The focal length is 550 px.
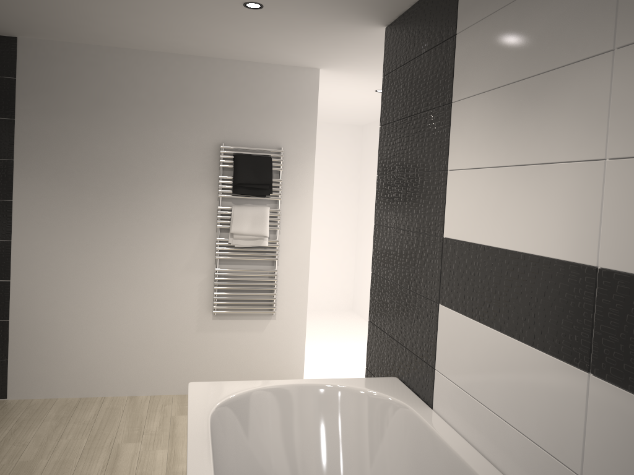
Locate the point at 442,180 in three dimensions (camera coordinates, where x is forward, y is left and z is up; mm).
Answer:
(2327, -532, 166)

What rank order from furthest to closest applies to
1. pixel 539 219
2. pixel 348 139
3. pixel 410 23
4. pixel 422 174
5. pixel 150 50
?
pixel 348 139
pixel 150 50
pixel 410 23
pixel 422 174
pixel 539 219

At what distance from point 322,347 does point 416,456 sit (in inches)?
136

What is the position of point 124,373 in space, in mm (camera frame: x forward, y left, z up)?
(4031, 1412, -1131)

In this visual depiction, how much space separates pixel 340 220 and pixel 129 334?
3.91 m

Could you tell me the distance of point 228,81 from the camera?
4081 mm

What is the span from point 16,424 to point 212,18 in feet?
9.18

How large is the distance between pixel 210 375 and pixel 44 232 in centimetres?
158

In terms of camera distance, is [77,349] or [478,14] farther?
[77,349]

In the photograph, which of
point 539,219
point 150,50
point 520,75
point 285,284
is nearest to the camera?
point 539,219

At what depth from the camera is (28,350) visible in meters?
3.88

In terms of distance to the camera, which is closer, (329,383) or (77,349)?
(329,383)

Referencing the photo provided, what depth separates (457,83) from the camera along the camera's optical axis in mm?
2226

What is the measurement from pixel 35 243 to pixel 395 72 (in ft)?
8.97

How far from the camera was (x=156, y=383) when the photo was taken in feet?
13.4

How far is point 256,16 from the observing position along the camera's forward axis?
3.05m

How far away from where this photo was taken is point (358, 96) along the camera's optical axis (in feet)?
17.5

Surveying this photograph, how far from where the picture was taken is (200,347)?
4.15 meters

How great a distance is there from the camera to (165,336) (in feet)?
13.4

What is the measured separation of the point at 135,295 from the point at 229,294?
2.23ft

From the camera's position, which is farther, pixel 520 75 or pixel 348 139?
pixel 348 139

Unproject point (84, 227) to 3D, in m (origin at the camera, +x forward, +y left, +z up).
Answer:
(3.91, 1.66, -0.06)

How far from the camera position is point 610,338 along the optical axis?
137 cm
